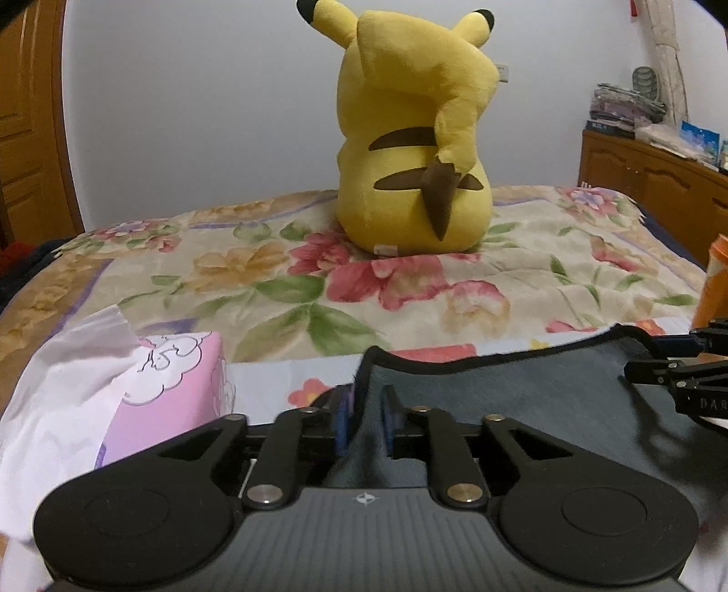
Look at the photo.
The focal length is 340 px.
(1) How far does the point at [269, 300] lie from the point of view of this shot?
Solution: Roughly 0.373 m from the viewpoint.
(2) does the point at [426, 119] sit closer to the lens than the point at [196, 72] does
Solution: yes
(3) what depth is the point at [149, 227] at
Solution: 0.576 m or so.
